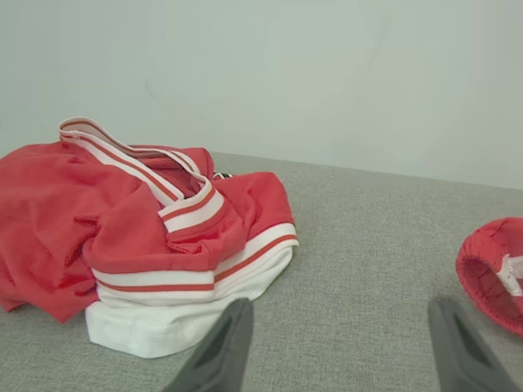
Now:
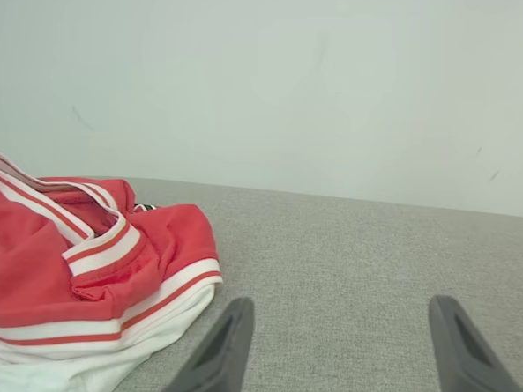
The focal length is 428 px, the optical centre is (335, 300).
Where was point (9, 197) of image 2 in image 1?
[103, 161]
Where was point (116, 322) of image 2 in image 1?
[211, 274]
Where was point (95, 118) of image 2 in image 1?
[164, 94]
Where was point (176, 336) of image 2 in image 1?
[259, 293]
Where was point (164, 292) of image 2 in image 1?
[248, 251]
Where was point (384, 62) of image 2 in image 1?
[448, 40]
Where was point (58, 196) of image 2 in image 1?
[148, 161]
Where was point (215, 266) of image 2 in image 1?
[292, 230]
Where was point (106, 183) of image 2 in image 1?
[189, 151]
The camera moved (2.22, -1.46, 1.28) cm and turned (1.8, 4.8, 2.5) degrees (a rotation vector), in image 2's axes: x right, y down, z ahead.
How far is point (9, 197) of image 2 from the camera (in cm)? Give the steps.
Same point in image 1: (103, 161)
Lens distortion: too large to triangulate
Depth by eye ≈ 28.1 cm
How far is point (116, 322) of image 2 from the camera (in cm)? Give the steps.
Same point in image 1: (211, 274)
Lens distortion: small
Without the rotation = (211, 274) rotated by (-1.8, -4.8, -2.5) degrees = (171, 293)
Shift in x = 171 - 116 = 55 px
Pixels from centre = 171 - 335 = -164 px
Depth = (focal length × move right - pixels from centre × move ahead) / shift = (428 × 2.22 - (-164) × 1.28) / 55 = (950.16 - (-209.92)) / 55 = 1160.08 / 55 = 21.1 cm
